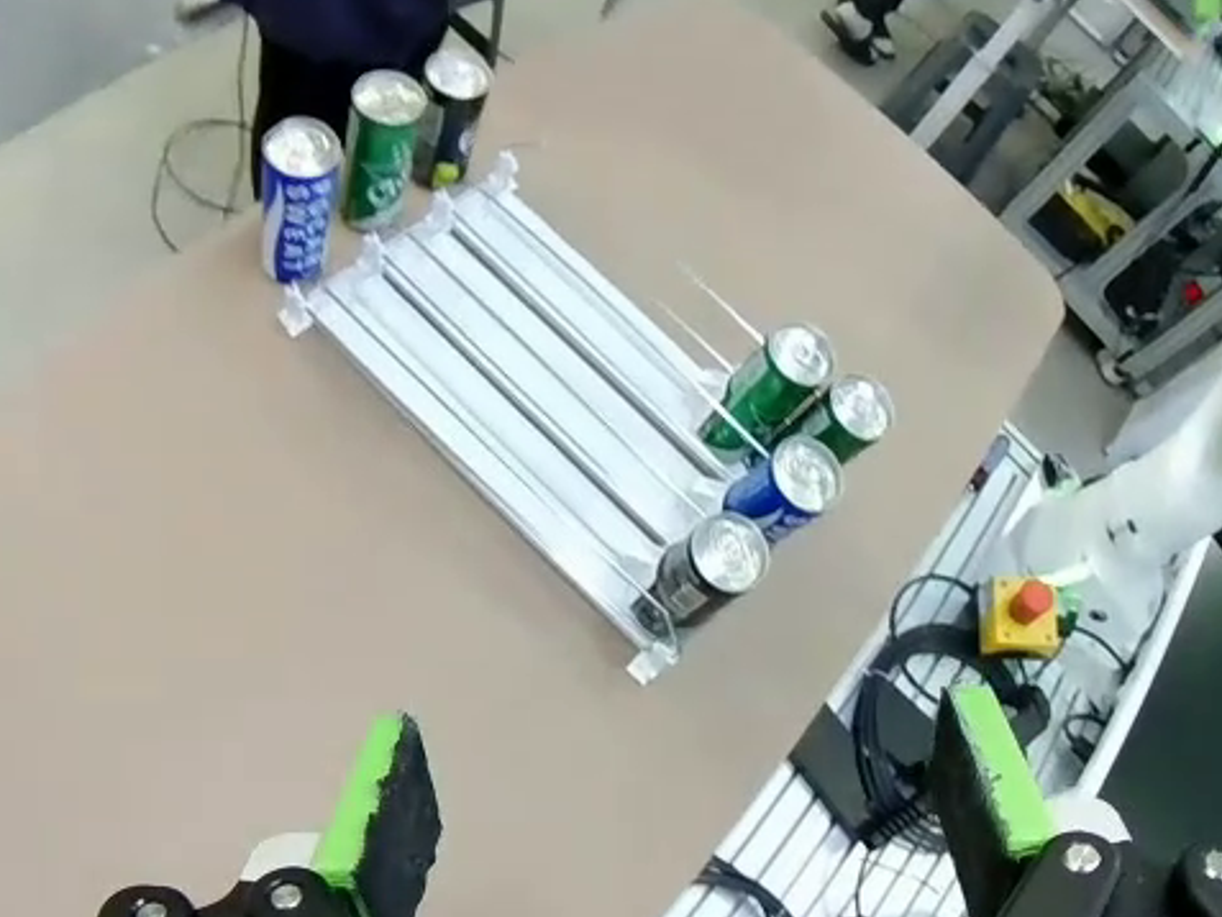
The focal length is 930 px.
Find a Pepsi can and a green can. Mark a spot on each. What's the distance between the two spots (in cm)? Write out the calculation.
Pepsi can: at (792, 490), depth ≈ 57.0 cm
Green can: at (849, 416), depth ≈ 60.7 cm
Difference across the image ≈ 6.7 cm
Depth difference = 60.7 − 57.0 = 3.7 cm
Distance = √(difference across the image² + depth difference²) = √(6.7² + 3.7²) = 7.7 cm
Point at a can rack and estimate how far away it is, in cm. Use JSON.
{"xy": [536, 375], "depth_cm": 70.4}
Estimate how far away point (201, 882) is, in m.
0.49
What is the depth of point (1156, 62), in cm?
182.5
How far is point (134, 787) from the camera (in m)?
0.50
